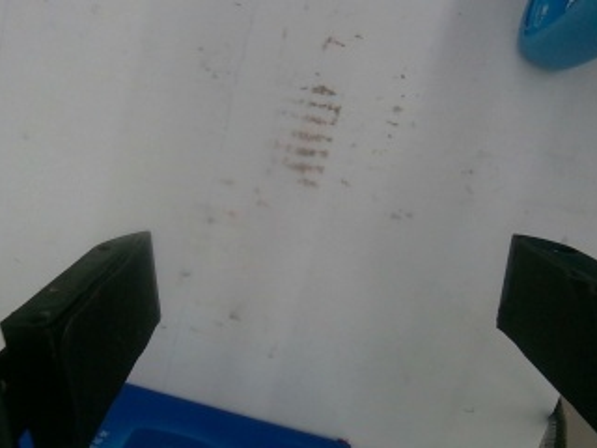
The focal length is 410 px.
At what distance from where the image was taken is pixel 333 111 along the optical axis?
0.953 ft

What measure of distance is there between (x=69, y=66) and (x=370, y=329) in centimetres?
29.8

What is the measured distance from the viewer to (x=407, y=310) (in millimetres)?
308

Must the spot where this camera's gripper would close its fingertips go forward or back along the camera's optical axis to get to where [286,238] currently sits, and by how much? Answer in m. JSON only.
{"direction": "forward", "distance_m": 0.190}

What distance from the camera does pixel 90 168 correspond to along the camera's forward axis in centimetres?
30.2

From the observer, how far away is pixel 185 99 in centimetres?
29.3

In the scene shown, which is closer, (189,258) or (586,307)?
(586,307)

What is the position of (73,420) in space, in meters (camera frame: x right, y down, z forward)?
(-0.036, 0.032, 0.064)

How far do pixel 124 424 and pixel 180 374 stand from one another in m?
0.052

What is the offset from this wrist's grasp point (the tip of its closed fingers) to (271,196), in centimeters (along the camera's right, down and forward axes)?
(-2.7, -2.8, 18.6)

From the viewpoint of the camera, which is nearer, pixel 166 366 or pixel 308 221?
pixel 308 221

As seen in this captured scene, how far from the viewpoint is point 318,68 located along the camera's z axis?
0.287m

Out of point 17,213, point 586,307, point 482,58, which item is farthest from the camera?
point 17,213

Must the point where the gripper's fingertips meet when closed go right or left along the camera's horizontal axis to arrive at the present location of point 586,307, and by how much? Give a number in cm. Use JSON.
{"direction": "right", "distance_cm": 4.4}

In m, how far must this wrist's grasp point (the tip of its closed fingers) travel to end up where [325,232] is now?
0.189

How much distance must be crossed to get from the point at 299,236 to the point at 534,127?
18.3 cm

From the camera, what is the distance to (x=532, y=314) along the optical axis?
0.086m

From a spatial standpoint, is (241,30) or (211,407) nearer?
(241,30)

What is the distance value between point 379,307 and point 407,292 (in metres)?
0.024

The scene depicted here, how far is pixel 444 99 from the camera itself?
0.287 metres

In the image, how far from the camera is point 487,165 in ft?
0.959

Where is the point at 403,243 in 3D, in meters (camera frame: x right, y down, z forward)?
(0.078, 0.014, 0.301)

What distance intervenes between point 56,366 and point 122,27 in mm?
294

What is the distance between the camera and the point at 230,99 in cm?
29.2

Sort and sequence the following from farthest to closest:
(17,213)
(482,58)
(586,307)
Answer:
(17,213) > (482,58) > (586,307)

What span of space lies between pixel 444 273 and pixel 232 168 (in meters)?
0.176

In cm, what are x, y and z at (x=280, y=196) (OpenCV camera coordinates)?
(-1.3, -2.0, 30.0)
